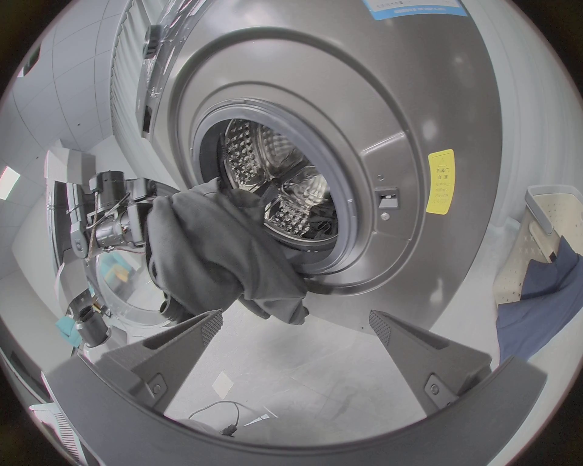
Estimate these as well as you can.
Q: Compare the depth of the spot at <368, 137> and the spot at <329, 346>; which is closer to the camera? Answer in a sentence.
A: The spot at <368, 137> is nearer.
Q: The spot at <375, 194> — depth? Tell me briefly.
A: Looks like 5.4 inches.
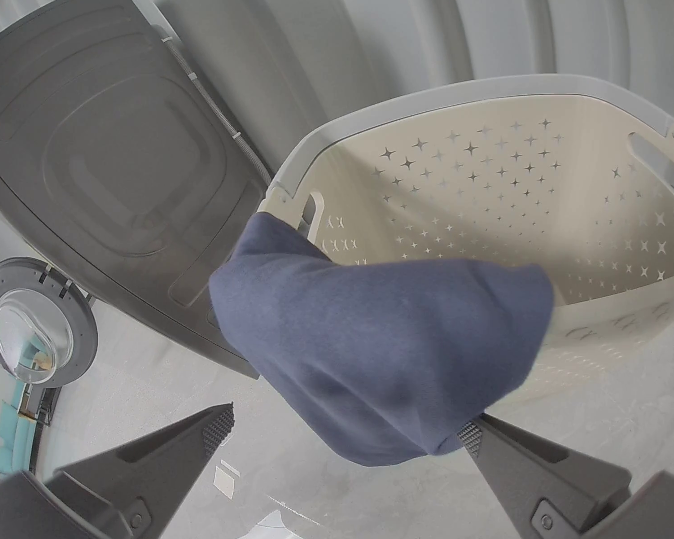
Q: Compare the depth of the spot at <303, 131> and the spot at <212, 220>; which is closer to the camera? Answer in a sentence.
A: The spot at <212, 220> is nearer.
Q: The spot at <479, 151> — depth? Tell me briefly.
A: Looks like 9.6 inches.
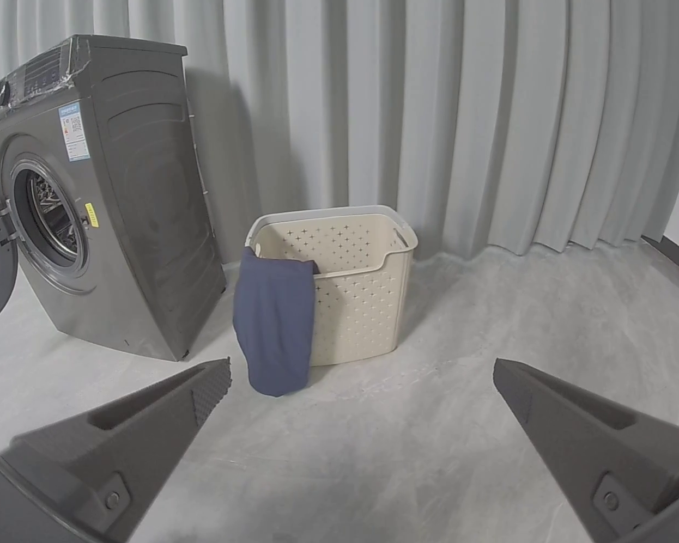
Q: Compare the depth of the spot at <335, 257> and the spot at <230, 257>; which is closer to the camera? Answer in a sentence.
A: The spot at <335, 257> is nearer.
Q: The spot at <421, 188> — depth? Tell me briefly.
A: Looks like 38.0 inches.
